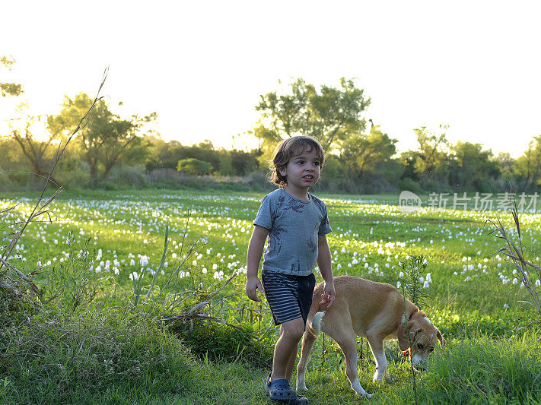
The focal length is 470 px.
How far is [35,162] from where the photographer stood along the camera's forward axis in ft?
108

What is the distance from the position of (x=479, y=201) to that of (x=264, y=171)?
29.4 meters

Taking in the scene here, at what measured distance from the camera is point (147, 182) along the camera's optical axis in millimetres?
47780

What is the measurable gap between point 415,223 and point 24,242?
13825 mm

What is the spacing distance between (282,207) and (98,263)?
5.39 metres

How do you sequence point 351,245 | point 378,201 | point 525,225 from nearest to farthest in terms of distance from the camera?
point 351,245, point 525,225, point 378,201

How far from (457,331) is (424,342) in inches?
79.7

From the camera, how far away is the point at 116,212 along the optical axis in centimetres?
1850

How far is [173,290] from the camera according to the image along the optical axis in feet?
22.0

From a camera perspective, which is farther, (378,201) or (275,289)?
(378,201)

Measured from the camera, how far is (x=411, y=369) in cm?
395

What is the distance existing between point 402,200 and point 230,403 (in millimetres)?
42816

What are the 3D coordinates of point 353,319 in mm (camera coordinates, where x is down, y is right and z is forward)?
(961, 680, 3880)

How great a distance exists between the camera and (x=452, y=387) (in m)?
2.94

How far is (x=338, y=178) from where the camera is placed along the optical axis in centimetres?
6904

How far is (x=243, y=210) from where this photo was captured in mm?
22077

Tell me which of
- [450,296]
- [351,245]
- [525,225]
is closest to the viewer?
[450,296]

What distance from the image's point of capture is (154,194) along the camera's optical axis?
37020 millimetres

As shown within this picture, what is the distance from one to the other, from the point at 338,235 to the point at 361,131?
2192 inches

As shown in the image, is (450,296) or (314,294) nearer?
(314,294)

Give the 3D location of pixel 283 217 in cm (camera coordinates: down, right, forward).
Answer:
(12, 10, 371)

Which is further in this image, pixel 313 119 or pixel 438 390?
pixel 313 119

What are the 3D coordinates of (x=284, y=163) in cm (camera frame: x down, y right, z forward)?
(-32, 11, 383)
